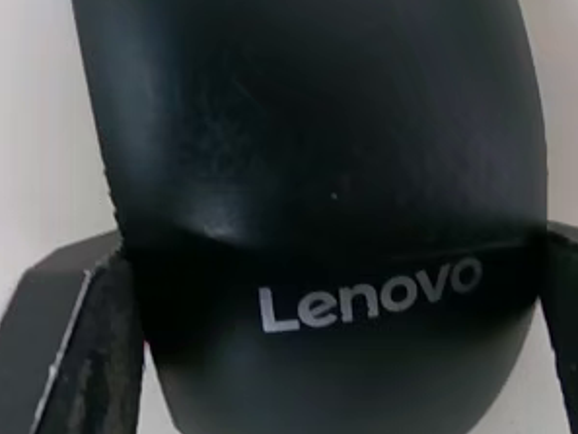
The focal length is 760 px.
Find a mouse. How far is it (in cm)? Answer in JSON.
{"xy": [312, 80], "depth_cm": 8.4}
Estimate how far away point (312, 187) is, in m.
0.082
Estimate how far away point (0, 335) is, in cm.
6.6
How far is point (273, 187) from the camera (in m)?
0.082
